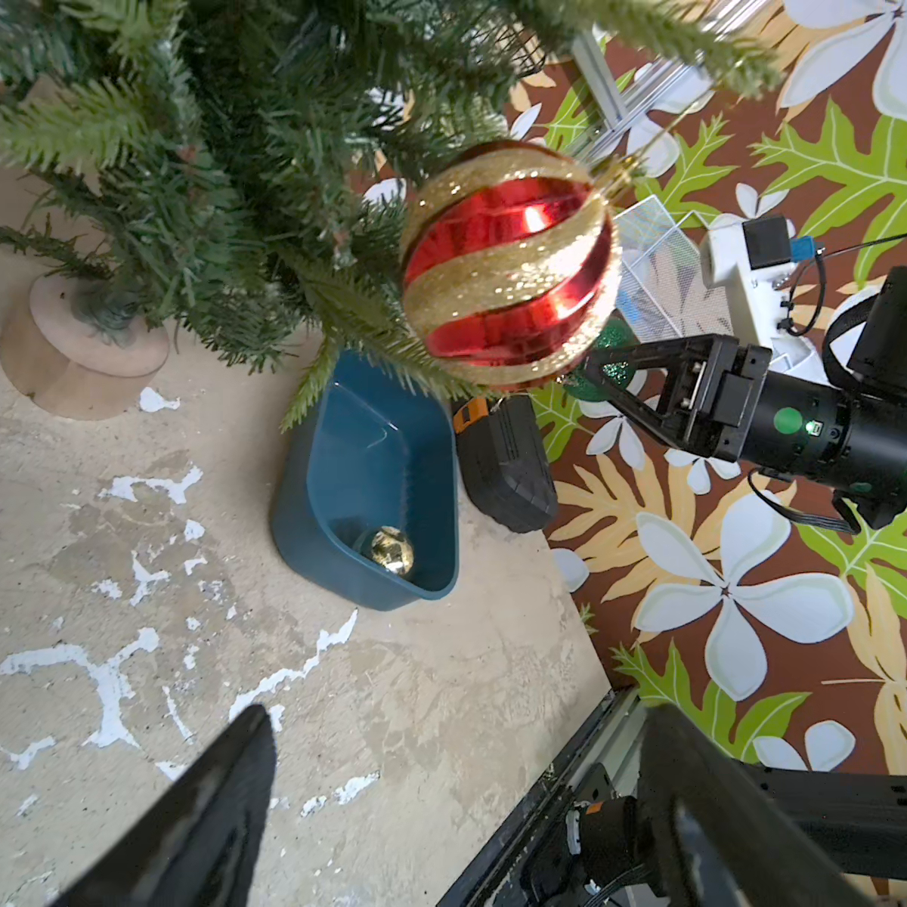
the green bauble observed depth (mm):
344
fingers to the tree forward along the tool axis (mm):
130
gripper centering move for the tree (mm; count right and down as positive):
-88, -108
